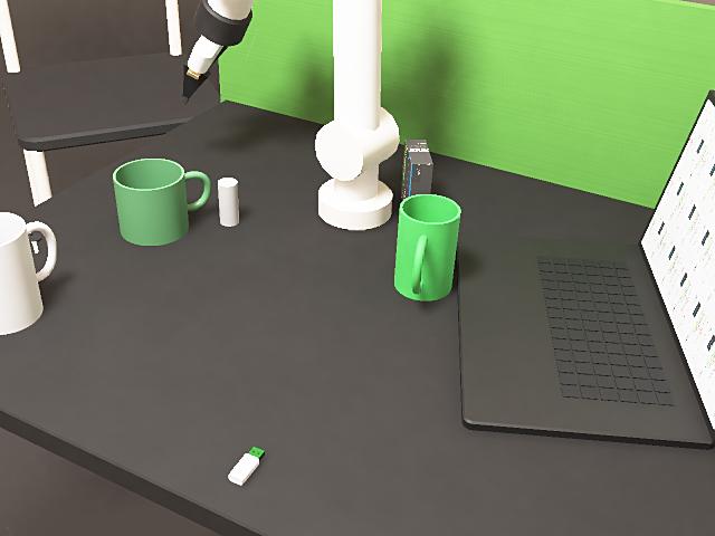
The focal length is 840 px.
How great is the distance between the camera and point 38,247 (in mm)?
1054

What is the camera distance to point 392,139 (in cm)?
109.3

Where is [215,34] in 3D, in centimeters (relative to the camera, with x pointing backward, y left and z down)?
(-112.2, 19.1, -31.4)

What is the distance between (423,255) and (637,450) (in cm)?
29.8

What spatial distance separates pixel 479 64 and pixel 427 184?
23.0cm

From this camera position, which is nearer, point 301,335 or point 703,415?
point 703,415

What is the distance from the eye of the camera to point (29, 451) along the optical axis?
1.575 metres

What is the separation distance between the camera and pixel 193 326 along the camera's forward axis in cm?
93.1

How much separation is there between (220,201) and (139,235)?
0.373 ft

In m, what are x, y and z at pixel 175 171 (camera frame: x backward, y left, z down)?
(-1.090, 0.237, -0.126)

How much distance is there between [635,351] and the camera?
0.903 meters

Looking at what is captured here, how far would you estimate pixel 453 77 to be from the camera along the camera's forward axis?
1248mm

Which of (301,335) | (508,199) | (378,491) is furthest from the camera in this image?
(508,199)

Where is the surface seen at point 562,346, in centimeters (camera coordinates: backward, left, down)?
(-90.5, -22.2, 8.5)

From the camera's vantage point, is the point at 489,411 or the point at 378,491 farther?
the point at 489,411

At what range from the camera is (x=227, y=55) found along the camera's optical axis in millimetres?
1424

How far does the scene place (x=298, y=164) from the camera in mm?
1272

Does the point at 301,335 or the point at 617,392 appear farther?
the point at 301,335

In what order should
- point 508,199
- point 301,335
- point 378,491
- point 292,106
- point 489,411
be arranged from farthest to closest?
point 292,106
point 508,199
point 301,335
point 489,411
point 378,491

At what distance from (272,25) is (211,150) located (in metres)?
0.233

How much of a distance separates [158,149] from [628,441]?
83.3 cm

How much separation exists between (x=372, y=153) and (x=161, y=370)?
0.388 m

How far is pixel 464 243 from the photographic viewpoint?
1076 mm
